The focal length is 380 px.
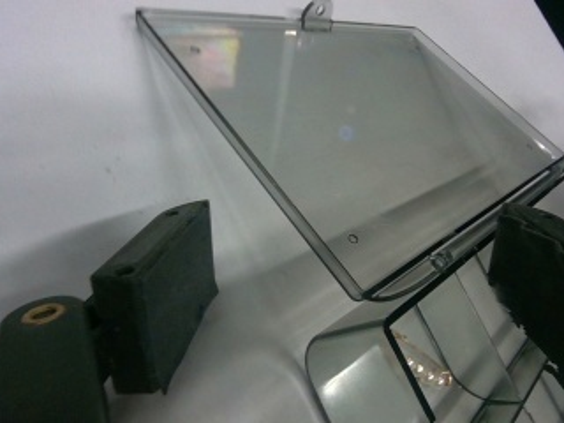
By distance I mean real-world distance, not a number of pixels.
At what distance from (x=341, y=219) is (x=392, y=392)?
75mm

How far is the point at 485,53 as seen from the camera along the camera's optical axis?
0.979 feet

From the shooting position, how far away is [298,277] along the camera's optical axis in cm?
13.4

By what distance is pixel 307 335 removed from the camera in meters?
0.127

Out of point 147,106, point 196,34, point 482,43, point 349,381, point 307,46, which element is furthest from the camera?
point 482,43

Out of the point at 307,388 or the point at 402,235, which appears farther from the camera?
the point at 402,235

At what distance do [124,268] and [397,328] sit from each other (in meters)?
0.115

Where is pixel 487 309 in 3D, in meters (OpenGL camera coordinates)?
(0.102, -0.049, -0.180)

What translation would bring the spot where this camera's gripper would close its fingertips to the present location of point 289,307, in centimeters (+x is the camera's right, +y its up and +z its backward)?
(-1.7, -2.4, -1.6)

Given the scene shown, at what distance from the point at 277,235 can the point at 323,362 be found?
0.149 ft

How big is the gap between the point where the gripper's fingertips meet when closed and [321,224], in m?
0.035

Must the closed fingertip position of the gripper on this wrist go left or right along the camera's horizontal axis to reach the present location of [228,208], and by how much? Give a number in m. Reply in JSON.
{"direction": "left", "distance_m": 0.038}

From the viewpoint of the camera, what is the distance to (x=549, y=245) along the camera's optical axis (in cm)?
7.3

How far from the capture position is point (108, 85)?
12.5cm

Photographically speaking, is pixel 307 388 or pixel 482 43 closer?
pixel 307 388

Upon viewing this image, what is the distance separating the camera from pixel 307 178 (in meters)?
0.153

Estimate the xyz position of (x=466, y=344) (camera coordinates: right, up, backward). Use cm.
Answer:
(8.2, -6.0, -16.4)

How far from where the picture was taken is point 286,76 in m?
0.169

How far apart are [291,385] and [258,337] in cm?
1.8

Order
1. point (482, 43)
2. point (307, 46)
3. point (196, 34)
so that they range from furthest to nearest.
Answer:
point (482, 43), point (307, 46), point (196, 34)

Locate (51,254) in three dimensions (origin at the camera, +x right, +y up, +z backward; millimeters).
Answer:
(-57, -11, -101)

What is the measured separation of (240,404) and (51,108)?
9.9 centimetres

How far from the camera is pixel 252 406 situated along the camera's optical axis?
111 millimetres

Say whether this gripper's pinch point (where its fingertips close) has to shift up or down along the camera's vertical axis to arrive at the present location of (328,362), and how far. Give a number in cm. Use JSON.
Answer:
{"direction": "down", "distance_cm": 3.6}

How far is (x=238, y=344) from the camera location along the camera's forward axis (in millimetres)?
115

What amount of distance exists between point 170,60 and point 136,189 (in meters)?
0.051

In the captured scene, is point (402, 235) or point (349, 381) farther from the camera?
point (402, 235)
